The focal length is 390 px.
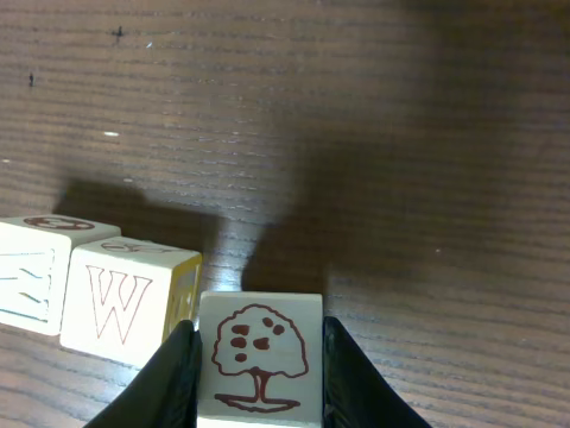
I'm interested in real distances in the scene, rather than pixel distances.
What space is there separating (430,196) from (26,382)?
161 millimetres

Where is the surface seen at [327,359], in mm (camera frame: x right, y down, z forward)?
(9, 32, 85)

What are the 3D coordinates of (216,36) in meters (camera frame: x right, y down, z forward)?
(-0.023, -0.060, 0.128)

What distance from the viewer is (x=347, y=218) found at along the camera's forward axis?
12.8 centimetres

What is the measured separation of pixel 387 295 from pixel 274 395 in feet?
0.189

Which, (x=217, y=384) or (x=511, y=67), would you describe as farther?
(x=511, y=67)

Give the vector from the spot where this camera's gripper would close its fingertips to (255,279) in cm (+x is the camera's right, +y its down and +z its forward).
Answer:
(-0.2, -1.2, 3.6)

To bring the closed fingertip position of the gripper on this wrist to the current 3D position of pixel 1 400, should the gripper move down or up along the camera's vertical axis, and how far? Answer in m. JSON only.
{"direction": "down", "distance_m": 0.038}

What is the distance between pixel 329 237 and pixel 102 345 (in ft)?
0.249

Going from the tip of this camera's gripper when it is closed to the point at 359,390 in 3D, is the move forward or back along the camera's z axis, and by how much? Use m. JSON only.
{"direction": "back", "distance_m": 0.030}

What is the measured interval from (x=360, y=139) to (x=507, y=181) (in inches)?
1.82

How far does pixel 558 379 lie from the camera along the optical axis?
12.5cm

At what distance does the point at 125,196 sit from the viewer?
13.3 cm

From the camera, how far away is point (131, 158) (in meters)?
0.132

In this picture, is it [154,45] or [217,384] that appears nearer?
[217,384]

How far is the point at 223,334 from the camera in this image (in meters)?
0.089

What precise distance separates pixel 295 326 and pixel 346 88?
7.8 centimetres

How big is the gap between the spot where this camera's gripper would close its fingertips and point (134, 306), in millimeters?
35

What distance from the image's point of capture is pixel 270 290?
0.131m

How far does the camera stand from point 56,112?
13.4cm

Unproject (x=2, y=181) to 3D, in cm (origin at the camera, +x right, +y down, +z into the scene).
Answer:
(-10.7, -1.2, 13.6)

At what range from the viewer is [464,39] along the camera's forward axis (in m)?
0.123

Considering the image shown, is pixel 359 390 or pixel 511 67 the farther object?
pixel 511 67

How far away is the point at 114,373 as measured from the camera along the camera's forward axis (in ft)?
0.447

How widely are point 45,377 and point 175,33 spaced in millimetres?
135
